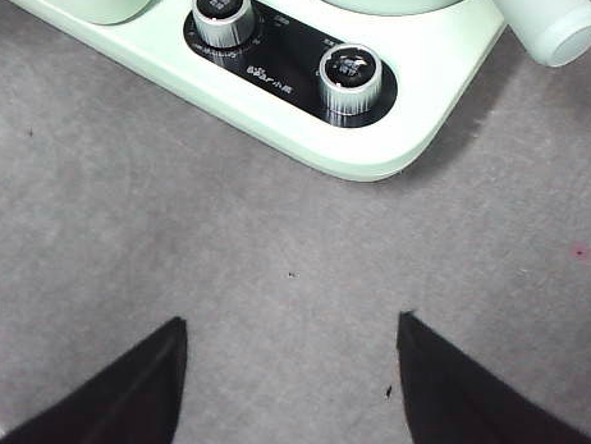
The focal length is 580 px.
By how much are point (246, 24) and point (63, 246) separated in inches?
6.76

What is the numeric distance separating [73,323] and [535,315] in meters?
0.256

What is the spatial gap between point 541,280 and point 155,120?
0.844ft

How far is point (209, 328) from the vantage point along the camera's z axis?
32.5cm

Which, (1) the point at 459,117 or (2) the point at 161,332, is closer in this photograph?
(2) the point at 161,332

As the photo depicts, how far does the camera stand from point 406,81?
31.5cm

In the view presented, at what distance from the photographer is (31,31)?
1.380 feet

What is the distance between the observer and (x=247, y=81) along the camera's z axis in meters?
0.321

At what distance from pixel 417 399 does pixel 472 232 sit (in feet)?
0.804

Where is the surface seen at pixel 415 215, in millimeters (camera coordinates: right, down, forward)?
(71, -4, 344)

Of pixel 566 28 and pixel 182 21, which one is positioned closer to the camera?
pixel 566 28

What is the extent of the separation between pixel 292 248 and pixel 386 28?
13.9cm

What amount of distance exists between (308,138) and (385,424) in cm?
15.2

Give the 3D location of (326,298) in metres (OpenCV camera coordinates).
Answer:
(0.018, 0.043, 0.327)

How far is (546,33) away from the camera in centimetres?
24.7

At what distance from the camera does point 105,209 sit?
35.8cm

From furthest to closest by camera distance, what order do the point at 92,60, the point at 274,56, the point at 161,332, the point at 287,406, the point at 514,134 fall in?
1. the point at 92,60
2. the point at 514,134
3. the point at 274,56
4. the point at 287,406
5. the point at 161,332

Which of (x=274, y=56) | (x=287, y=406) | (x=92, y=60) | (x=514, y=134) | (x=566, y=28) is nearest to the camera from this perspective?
(x=566, y=28)

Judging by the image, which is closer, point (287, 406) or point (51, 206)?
point (287, 406)

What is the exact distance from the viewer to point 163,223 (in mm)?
352

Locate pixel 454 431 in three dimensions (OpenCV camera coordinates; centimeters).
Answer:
(2.4, 3.2, 9.0)

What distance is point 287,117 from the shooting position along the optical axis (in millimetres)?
310

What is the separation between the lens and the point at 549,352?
0.308m
